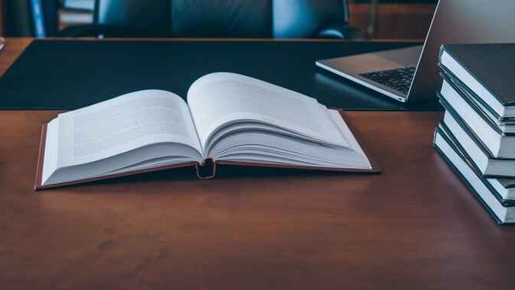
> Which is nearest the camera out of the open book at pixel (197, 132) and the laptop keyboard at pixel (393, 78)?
open book
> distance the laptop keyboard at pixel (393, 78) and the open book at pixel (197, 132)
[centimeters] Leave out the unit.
43.6
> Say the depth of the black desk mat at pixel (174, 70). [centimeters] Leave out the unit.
192.0
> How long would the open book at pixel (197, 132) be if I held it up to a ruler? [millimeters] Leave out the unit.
400
